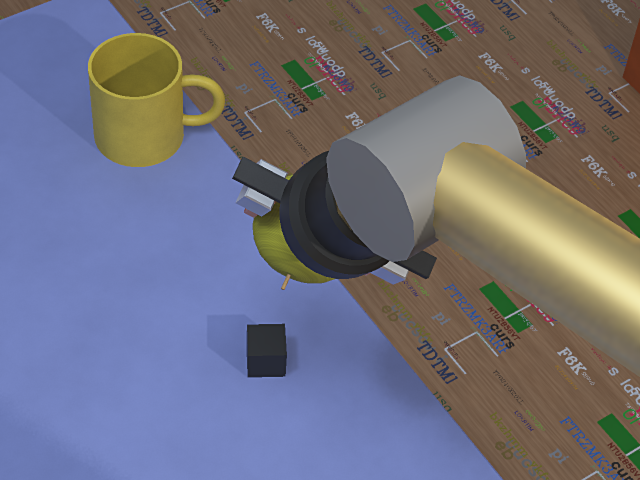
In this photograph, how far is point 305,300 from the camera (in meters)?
1.26

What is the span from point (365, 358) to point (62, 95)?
39.0 centimetres

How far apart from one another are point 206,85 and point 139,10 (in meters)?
1.21

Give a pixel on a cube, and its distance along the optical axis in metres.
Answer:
(266, 350), 1.189 metres

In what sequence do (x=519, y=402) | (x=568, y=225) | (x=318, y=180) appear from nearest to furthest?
1. (x=568, y=225)
2. (x=318, y=180)
3. (x=519, y=402)

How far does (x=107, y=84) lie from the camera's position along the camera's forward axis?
1.35 meters

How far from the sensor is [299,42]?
244.9cm

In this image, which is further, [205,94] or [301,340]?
[205,94]

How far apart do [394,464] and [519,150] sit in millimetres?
460

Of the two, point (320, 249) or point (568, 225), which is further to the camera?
point (320, 249)

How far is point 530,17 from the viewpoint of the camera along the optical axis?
2.52 metres

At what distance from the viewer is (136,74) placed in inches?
53.50

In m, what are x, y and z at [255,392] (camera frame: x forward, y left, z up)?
(1.200, 0.051, -0.120)

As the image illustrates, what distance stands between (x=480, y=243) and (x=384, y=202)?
5.5 cm

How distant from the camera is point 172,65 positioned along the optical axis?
132.9 centimetres

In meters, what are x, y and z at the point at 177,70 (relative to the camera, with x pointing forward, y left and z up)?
(1.320, 0.123, 0.147)

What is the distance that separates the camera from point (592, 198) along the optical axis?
2.27m

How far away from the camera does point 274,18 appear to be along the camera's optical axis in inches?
97.67
